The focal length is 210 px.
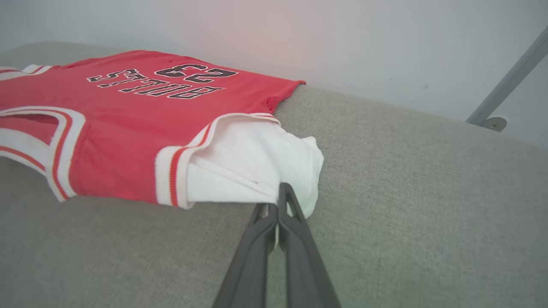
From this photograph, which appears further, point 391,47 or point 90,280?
point 391,47

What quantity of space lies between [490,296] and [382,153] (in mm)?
139

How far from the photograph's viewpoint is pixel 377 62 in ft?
1.302

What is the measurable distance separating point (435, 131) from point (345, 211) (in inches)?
6.63

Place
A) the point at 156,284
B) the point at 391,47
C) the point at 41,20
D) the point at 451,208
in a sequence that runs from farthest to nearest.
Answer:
the point at 41,20
the point at 391,47
the point at 451,208
the point at 156,284

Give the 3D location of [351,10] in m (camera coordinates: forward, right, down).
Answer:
(0.349, 0.131, -0.239)

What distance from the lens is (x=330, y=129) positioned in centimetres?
24.7

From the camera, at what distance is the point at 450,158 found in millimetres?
225

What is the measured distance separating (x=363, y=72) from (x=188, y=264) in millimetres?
431

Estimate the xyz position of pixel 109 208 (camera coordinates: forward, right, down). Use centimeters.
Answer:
(18.7, -14.6, 4.9)

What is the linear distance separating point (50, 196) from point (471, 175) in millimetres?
418

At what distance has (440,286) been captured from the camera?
15.0cm

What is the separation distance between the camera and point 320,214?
18.0cm

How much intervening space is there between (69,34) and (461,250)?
95.3 cm

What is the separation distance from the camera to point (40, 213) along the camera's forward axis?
187 mm

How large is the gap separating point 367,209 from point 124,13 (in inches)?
25.76

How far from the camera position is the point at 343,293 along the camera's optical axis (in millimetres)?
148

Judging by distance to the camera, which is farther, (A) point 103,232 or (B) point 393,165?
(B) point 393,165

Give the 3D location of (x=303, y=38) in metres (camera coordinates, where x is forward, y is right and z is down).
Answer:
(0.408, 0.059, -0.222)

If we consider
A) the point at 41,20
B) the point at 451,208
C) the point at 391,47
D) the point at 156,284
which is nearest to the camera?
the point at 156,284

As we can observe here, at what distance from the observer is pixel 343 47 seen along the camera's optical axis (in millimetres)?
397

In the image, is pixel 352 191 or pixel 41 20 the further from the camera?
pixel 41 20

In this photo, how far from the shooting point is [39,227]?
0.588 ft
